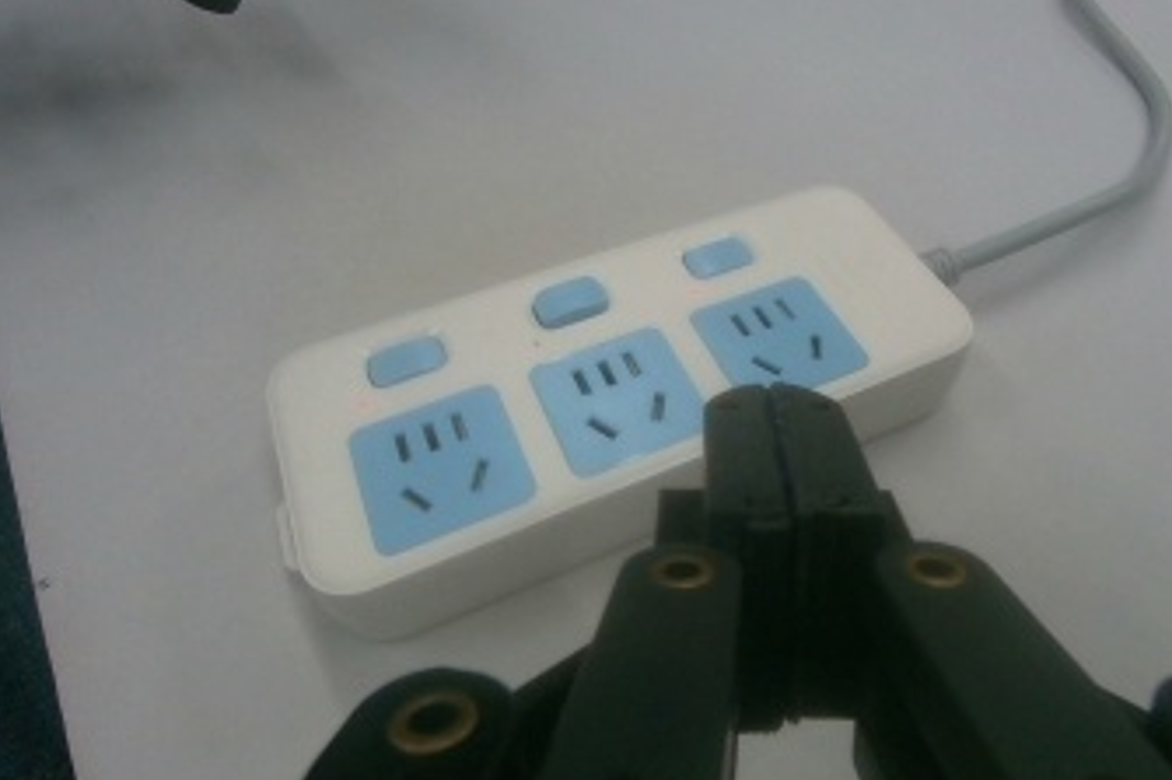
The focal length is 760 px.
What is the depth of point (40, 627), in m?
0.175
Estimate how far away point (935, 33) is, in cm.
33.6
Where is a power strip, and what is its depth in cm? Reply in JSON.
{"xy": [484, 421], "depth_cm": 17.2}
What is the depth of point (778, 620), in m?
0.078
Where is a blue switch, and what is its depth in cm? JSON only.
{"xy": [572, 299], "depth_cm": 19.2}
